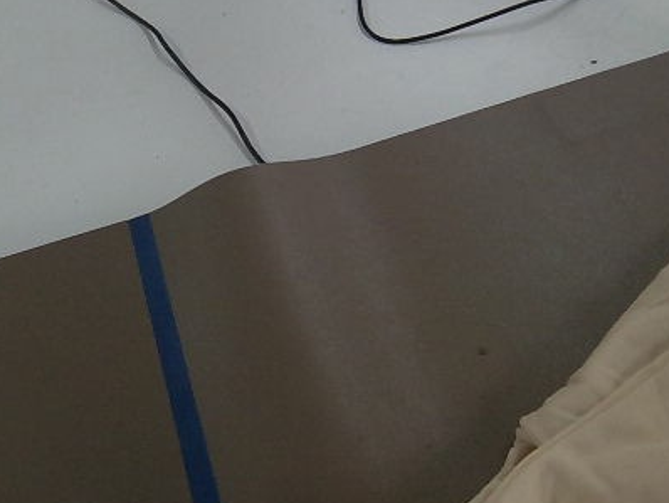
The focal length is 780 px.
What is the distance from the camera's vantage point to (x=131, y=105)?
0.54 meters

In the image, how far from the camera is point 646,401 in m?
0.30

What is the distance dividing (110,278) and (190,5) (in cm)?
31.4

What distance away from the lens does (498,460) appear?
0.29 meters

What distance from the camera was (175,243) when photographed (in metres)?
0.35

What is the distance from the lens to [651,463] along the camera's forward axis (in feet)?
0.94

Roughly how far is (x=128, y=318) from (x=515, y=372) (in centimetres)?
16.2

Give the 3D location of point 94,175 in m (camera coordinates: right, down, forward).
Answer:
(-0.157, -0.050, 0.507)

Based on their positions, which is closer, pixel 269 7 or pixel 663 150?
pixel 663 150

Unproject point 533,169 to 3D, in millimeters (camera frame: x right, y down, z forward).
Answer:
(91, -38, 360)

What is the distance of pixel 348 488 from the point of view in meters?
0.29

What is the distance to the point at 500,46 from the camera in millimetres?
546

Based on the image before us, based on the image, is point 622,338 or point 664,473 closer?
point 664,473

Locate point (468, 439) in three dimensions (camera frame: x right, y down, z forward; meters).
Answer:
(0.050, 0.071, 0.298)

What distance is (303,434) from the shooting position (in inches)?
11.89

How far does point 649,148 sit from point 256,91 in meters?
0.27

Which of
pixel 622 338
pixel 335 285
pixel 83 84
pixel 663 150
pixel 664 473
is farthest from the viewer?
pixel 83 84

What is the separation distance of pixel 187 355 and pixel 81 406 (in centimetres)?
4.6

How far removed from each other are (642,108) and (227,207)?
0.20 m

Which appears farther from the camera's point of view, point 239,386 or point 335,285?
point 335,285

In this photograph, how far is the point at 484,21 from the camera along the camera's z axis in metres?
0.56

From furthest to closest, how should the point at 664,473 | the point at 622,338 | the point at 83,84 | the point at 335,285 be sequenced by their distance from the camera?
1. the point at 83,84
2. the point at 335,285
3. the point at 622,338
4. the point at 664,473
